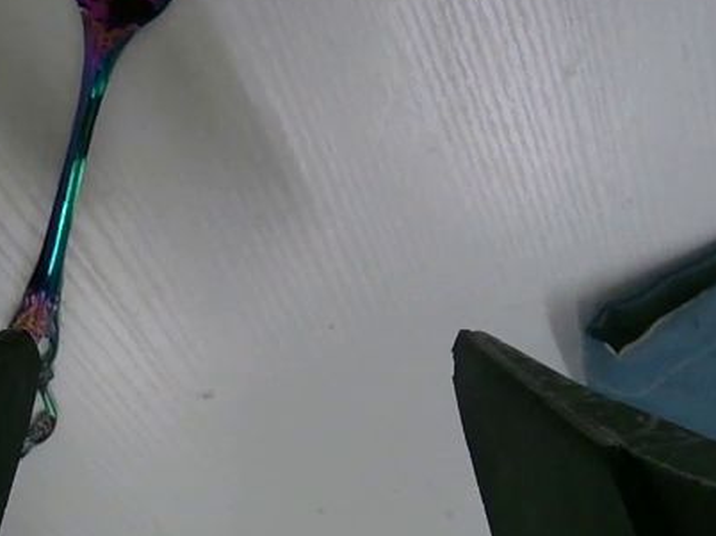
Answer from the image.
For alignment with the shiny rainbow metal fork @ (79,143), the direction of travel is left.
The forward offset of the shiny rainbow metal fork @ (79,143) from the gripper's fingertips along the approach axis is 0.049 m.
